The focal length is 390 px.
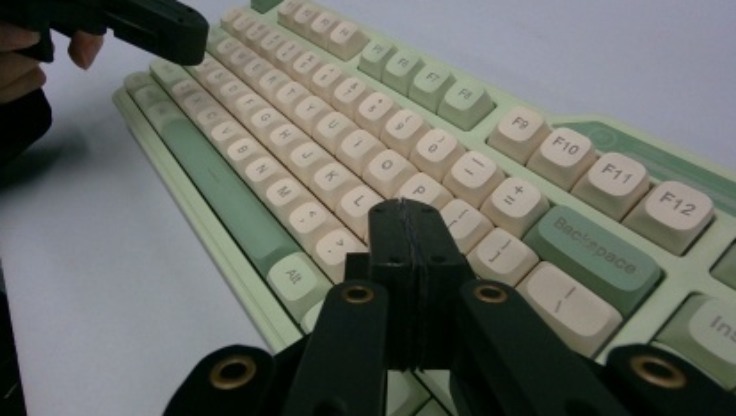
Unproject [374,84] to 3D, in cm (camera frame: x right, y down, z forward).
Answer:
(0.3, -6.1, 19.2)

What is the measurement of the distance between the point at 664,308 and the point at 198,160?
190mm

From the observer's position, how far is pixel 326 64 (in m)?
0.20

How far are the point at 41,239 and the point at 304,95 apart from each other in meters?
0.17

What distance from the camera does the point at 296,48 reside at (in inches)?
8.48

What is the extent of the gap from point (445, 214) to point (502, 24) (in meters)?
0.18

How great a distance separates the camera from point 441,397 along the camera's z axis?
0.358ft

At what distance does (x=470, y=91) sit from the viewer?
0.16 m

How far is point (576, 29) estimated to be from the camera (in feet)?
0.77

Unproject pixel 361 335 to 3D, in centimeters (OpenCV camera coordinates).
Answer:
(-0.1, 1.9, 5.8)

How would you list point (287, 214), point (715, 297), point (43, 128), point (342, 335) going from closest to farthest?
point (342, 335) < point (715, 297) < point (287, 214) < point (43, 128)

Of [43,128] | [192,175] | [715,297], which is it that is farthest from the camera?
[43,128]

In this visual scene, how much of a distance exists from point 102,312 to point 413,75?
0.18 m

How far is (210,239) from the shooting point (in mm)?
164

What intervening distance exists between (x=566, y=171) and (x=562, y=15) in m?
0.17

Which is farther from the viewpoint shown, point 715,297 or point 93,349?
point 93,349

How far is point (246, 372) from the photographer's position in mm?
55

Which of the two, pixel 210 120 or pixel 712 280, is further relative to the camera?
pixel 210 120

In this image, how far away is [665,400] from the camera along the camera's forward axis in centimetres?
4.8

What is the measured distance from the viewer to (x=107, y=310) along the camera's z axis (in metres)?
0.18

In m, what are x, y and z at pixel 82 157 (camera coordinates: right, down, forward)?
(-0.189, -0.034, 0.252)

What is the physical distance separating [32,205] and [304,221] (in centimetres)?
19.8
